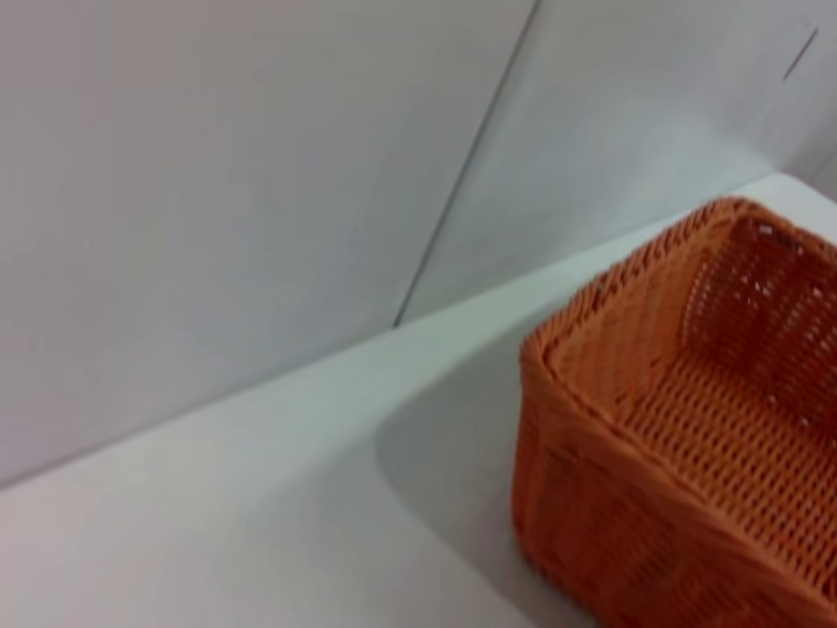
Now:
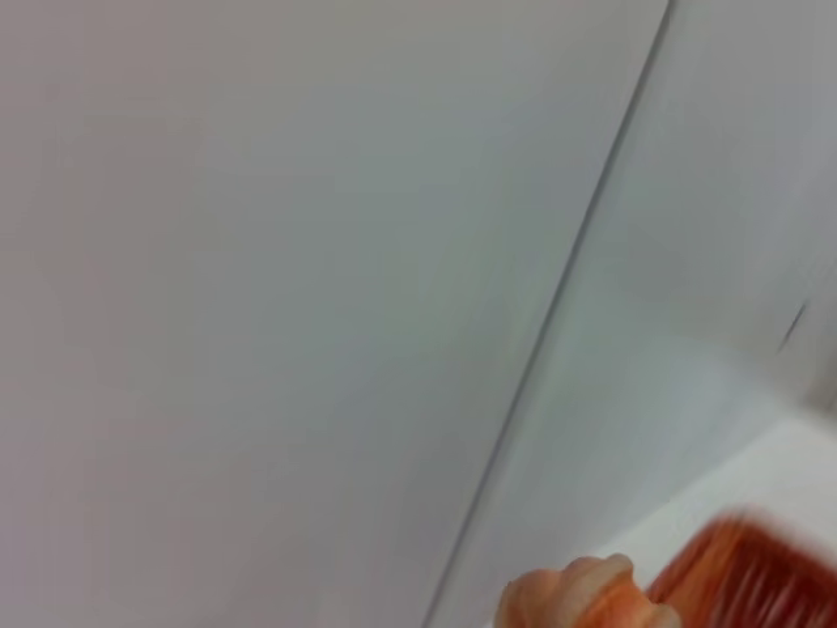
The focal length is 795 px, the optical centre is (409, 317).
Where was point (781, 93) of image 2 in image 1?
out of view
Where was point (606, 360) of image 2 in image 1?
[565, 76]
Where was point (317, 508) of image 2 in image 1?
[249, 121]
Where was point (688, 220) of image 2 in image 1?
out of view
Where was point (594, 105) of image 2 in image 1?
out of view
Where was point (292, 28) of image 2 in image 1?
out of view
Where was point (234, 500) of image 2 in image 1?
[157, 57]
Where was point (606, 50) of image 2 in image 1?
out of view
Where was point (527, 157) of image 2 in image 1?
out of view
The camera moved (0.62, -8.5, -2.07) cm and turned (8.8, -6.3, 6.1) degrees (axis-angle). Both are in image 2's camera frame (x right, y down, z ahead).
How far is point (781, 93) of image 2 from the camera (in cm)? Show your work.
Match in image 1: out of view, so can't triangulate
Estimated depth ≈ 38.2 cm
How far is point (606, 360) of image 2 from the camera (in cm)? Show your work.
Match in image 1: (565, 76)
Lens distortion: small
Without the rotation = (565, 76) rotated by (-8.8, 6.3, -6.1) degrees = (631, 180)
Disparity in y = 180 - 360 = -180 px
Pixels from centre = 180 - 317 = -137 px
Depth = (focal length · move down - pixels from centre · move ahead) / disparity = (795 · (-8.5) - (-137) · (-2.07)) / (-180) = (-6757.5 - 283.59) / (-180) = -7041.09 / (-180) = 39.1 cm
